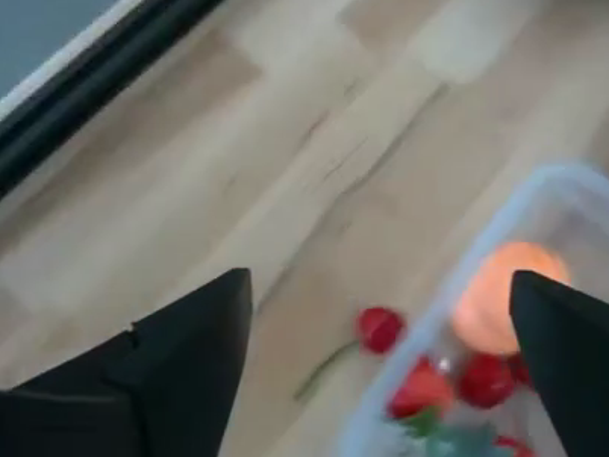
To grasp the red cherry @ 488,383, the gripper must open about 2.5cm.
